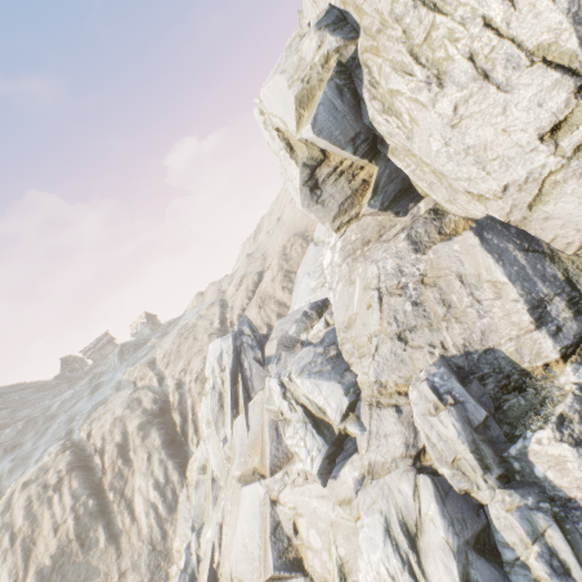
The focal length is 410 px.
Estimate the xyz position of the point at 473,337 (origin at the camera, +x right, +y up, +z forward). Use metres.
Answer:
(6.55, -1.67, 14.28)

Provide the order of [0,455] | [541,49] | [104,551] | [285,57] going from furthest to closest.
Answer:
[0,455] → [104,551] → [285,57] → [541,49]

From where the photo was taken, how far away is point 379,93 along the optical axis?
15.4m

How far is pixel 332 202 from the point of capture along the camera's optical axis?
20.4 meters

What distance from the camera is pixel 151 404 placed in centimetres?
4091

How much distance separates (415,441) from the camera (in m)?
15.0

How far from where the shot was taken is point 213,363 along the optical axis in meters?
28.6

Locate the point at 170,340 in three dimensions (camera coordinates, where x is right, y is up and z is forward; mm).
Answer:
(-14689, -6054, 53064)

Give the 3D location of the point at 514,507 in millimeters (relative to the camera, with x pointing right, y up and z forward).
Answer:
(6469, -6249, 11599)

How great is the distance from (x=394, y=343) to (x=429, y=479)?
504cm

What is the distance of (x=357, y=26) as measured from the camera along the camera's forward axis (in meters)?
15.5

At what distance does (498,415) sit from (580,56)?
1067 cm

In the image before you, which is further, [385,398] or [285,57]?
[285,57]

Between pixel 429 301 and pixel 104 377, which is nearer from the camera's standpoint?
pixel 429 301

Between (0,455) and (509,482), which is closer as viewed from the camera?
(509,482)

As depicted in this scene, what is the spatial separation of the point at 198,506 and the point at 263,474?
7.78 metres

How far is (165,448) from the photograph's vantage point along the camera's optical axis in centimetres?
3388

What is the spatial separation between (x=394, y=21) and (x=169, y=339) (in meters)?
48.2

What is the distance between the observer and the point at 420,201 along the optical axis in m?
17.4

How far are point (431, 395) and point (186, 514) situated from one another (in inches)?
838

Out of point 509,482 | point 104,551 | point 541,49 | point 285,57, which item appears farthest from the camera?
point 104,551

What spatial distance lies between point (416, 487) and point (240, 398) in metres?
12.6

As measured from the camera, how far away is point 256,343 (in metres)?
24.7
